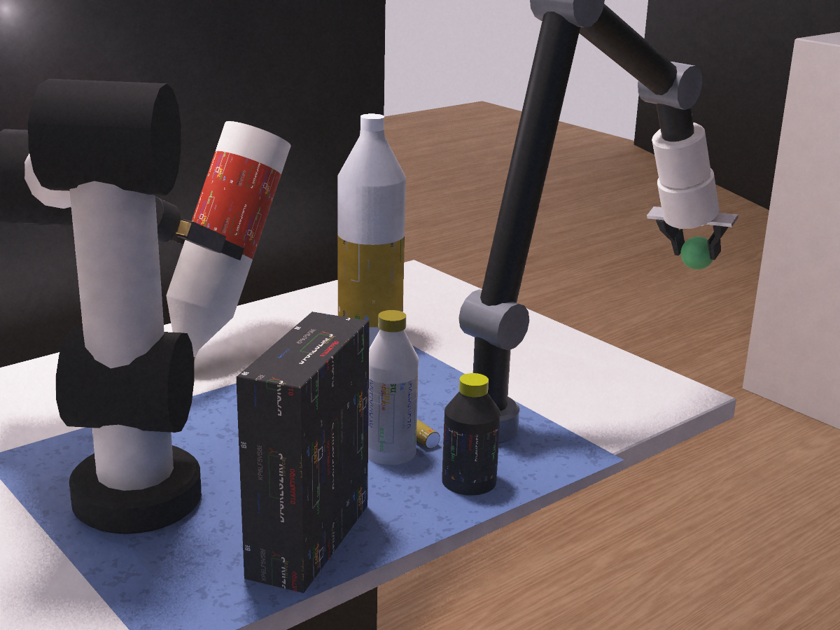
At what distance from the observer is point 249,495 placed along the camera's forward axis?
1.011m

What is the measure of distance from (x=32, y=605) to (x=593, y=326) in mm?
3177

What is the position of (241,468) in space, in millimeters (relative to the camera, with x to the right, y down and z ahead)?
(-158, 136, 1003)

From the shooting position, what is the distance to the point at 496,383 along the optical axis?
128.0 centimetres

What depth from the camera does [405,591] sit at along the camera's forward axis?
8.451ft

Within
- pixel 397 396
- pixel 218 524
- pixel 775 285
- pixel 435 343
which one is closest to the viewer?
pixel 218 524

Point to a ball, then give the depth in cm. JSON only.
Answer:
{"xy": [696, 253], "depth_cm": 152.9}

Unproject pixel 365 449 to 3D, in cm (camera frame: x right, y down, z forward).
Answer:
(-5.5, 13.4, 113.3)

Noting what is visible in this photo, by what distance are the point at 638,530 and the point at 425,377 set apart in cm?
154.7

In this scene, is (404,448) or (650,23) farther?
(650,23)

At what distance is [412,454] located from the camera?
1.259 m

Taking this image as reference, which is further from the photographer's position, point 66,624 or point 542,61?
point 542,61

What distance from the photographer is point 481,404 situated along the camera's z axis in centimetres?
116.7

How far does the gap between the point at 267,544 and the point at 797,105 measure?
2.621m

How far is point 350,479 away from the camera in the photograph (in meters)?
1.105

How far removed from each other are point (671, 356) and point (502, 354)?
8.691 feet

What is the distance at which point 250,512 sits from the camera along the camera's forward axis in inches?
40.05

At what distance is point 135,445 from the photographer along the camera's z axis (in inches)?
43.41
